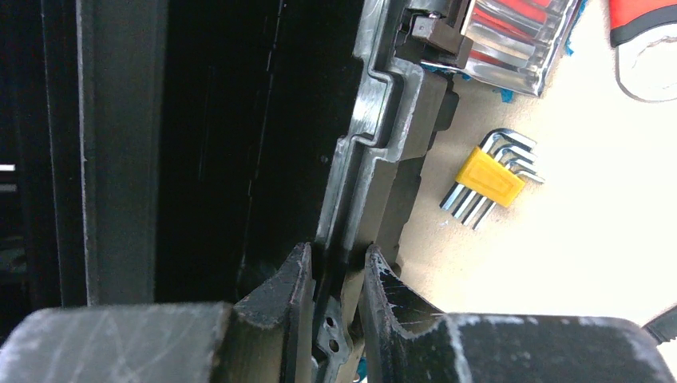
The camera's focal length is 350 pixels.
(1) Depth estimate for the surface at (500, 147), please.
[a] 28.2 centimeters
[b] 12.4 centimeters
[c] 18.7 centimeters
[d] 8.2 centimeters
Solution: c
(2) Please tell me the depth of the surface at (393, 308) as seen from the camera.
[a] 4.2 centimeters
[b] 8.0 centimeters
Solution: b
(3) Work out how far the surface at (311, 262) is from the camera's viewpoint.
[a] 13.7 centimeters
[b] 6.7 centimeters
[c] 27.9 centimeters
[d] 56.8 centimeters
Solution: a
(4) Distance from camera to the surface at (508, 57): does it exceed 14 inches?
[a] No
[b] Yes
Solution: a
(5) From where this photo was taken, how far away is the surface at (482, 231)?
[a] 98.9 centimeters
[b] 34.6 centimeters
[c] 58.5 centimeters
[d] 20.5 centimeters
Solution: d
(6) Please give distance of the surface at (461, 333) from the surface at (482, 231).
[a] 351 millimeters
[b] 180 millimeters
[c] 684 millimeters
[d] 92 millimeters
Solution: b
